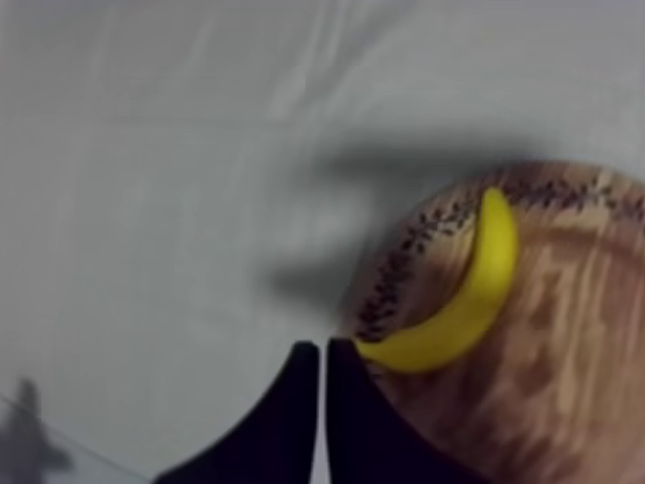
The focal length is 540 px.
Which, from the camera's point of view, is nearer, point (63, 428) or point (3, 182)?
point (63, 428)

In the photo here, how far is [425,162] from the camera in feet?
1.262

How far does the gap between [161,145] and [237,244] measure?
12.3 cm

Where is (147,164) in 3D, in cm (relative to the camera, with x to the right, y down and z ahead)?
(-16.0, -7.1, 46.8)

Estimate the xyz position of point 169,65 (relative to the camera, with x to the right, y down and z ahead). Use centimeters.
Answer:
(-14.5, -16.7, 47.2)

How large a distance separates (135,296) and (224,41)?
0.799 feet

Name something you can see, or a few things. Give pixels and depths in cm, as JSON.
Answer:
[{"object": "banana", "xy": [455, 301], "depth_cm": 33.8}, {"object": "board", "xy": [608, 365], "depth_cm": 32.5}]

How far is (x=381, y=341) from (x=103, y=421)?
294 mm

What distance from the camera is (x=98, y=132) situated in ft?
1.621

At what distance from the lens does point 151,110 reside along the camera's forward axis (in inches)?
18.62

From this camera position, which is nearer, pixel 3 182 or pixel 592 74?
pixel 592 74

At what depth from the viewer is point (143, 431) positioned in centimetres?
45.1

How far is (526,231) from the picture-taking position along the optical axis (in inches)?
13.82

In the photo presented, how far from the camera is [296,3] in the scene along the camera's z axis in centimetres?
43.3

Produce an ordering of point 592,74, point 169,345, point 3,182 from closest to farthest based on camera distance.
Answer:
1. point 592,74
2. point 169,345
3. point 3,182

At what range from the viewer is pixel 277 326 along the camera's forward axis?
413 mm

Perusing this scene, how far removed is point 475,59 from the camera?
379mm

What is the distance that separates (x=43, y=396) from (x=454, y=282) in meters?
0.436
